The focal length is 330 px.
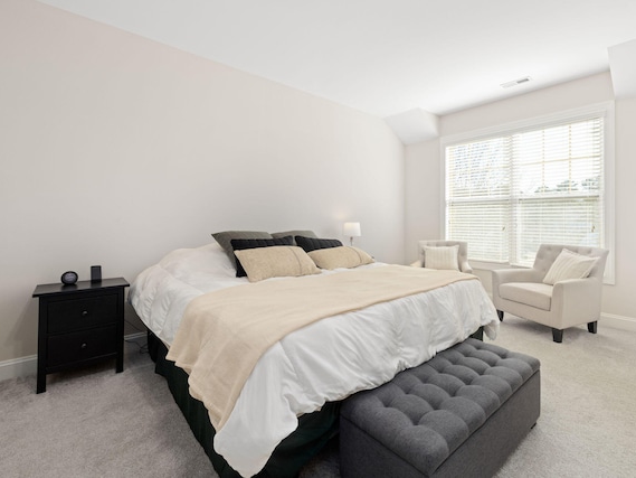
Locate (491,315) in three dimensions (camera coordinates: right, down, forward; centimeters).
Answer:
(128, 56, 240)

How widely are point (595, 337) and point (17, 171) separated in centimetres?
516

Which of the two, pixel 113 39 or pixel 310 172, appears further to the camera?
pixel 310 172

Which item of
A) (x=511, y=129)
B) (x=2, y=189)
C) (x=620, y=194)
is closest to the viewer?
(x=2, y=189)

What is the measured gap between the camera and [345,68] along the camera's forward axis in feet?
11.4

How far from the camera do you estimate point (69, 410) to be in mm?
1994

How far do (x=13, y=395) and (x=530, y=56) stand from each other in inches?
200

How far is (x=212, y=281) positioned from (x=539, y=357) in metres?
2.71

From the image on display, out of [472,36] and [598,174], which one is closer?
[472,36]

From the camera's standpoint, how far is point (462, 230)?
4.90m

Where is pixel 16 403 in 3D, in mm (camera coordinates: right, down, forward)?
(-1892, 1031, 2071)

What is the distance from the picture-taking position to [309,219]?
13.6ft

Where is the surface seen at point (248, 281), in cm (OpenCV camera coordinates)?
(-53, 32, 250)

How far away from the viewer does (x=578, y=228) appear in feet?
12.5

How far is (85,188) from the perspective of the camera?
2.68 meters

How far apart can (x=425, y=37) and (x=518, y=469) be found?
10.3ft

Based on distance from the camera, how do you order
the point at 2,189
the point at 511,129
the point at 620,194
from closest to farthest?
the point at 2,189
the point at 620,194
the point at 511,129

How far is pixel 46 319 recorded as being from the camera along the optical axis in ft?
7.28

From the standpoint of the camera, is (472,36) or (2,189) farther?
(472,36)

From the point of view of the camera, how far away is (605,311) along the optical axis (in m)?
3.60

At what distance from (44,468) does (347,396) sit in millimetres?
1430

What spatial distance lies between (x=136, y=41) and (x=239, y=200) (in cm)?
165

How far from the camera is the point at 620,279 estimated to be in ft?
11.5
